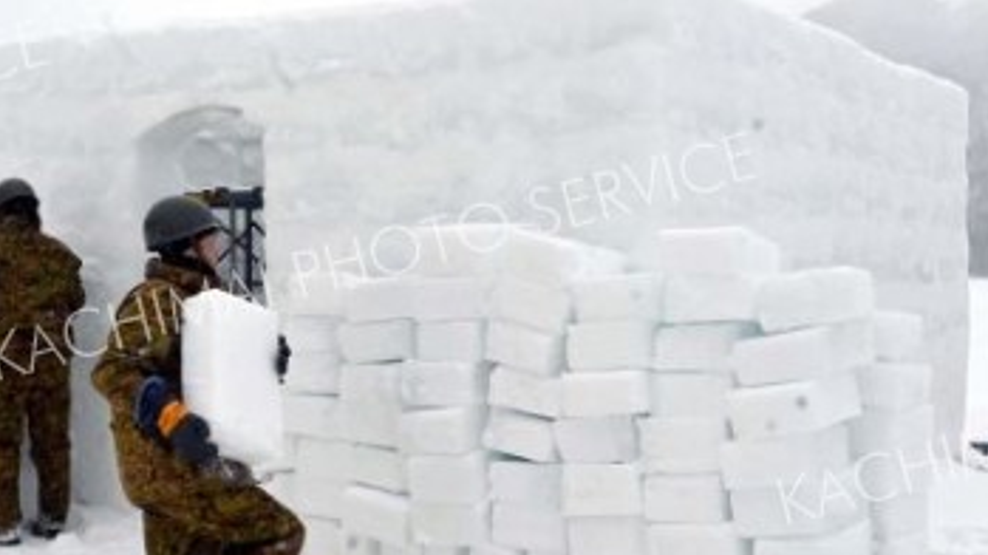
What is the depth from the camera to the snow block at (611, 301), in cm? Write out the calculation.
Opposite edges: (572, 298), (659, 298)
Real span parallel to the image plane ≈ 31.2 cm
Span in pixels = 659 - 572 = 87 px
Focal length ≈ 1210 px
Distance = focal length × real span / span in pixels = 1210 × 31.2 / 87 = 433.9 cm
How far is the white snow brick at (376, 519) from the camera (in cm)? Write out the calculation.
Opposite edges: (340, 507), (411, 523)
Real span parallel to the image plane ≈ 28.8 cm
Span in pixels = √((411 - 340)² + (523 - 507)²) = 73 px
Distance = focal length × real span / span in pixels = 1210 × 28.8 / 73 = 477.4 cm
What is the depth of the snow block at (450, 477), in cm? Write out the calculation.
Opposite edges: (406, 480), (486, 476)
Real span parallel to the image plane ≈ 30.8 cm
Span in pixels = √((486 - 406)² + (480 - 476)²) = 80 px
Distance = focal length × real span / span in pixels = 1210 × 30.8 / 80 = 465.9 cm
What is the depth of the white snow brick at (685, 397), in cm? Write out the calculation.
Opposite edges: (651, 388), (729, 388)
Real span parallel to the image plane ≈ 27.4 cm
Span in pixels = 729 - 651 = 78 px
Distance = focal length × real span / span in pixels = 1210 × 27.4 / 78 = 425.1 cm
